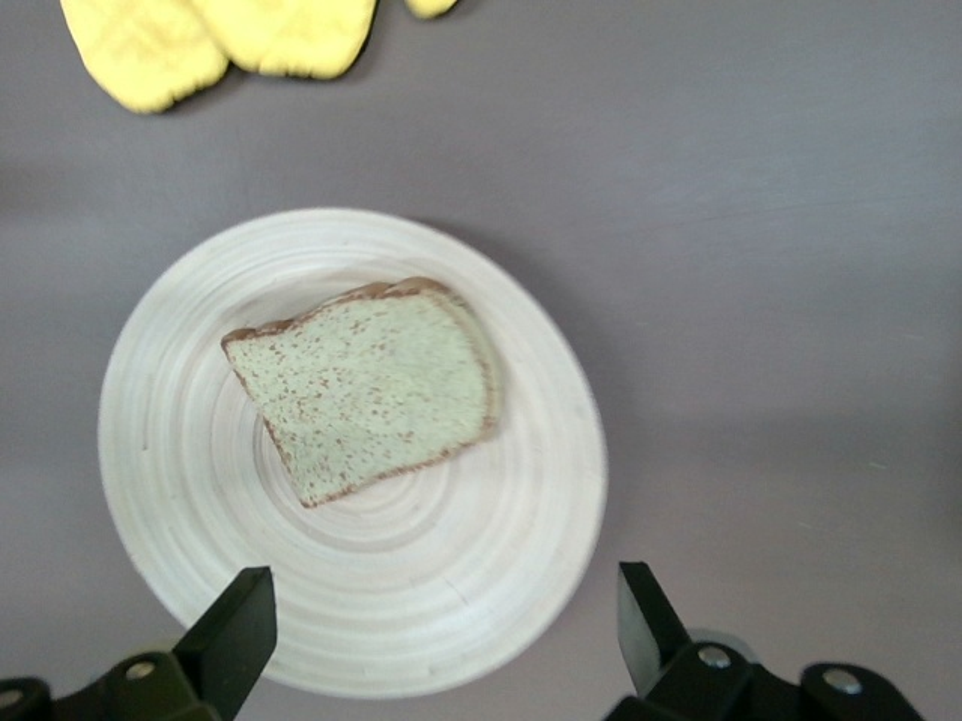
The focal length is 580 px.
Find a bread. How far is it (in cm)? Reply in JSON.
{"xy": [376, 383], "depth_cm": 32.8}
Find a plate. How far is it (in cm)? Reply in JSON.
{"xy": [423, 579], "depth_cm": 37.2}
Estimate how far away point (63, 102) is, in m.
0.341
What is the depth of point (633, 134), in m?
0.323
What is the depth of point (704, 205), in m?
0.328
